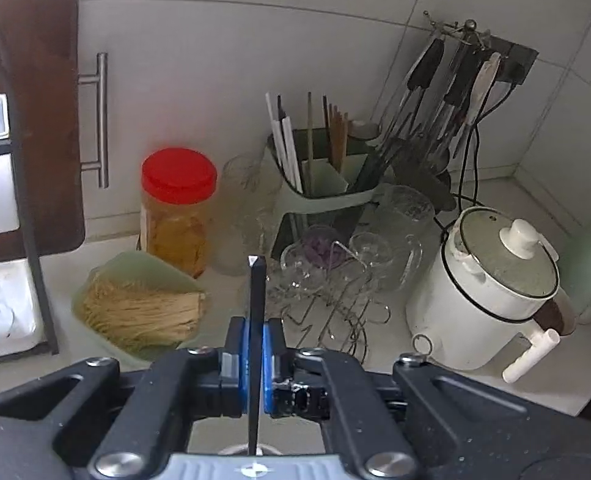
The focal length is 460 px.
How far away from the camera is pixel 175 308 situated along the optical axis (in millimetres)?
477

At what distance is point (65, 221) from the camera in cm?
46.6

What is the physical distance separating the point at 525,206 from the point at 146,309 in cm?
96.2

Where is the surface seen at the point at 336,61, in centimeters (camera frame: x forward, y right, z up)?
(60.0, 5.9, 24.4)

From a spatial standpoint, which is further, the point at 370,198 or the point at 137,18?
the point at 370,198

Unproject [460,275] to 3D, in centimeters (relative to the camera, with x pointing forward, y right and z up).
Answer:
(55.5, 20.9, -4.6)

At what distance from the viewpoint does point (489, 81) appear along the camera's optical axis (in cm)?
59.5

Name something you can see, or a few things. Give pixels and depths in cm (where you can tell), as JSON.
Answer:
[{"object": "black chopstick", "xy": [256, 291]}, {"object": "white cooker", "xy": [484, 297], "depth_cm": 53.4}]

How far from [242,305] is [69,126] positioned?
0.323 meters

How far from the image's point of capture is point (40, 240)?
1.503 feet

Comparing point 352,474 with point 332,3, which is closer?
point 352,474

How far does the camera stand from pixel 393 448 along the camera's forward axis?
67mm

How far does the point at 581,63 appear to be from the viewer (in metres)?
0.900

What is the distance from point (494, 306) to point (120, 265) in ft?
1.517

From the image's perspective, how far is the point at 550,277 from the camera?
549mm

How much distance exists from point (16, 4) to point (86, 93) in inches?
4.92

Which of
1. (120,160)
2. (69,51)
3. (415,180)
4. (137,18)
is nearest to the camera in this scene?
(69,51)

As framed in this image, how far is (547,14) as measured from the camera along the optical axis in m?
0.751
